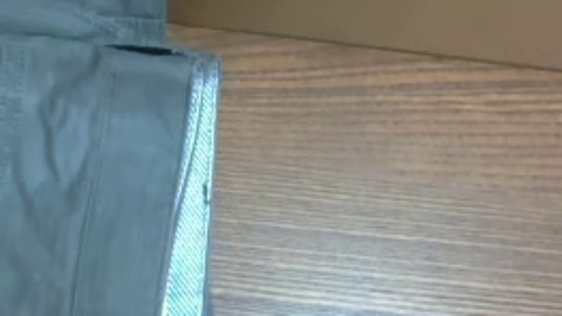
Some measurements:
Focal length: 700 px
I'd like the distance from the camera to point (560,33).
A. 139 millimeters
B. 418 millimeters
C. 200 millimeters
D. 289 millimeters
B. 418 millimeters
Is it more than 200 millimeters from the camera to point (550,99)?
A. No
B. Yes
B. Yes
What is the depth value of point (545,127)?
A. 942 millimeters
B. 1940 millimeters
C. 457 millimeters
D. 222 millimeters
C. 457 millimeters
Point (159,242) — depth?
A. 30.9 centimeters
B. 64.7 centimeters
A. 30.9 centimeters
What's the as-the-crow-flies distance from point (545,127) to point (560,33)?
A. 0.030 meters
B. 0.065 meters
B. 0.065 meters
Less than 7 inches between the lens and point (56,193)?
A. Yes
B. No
B. No
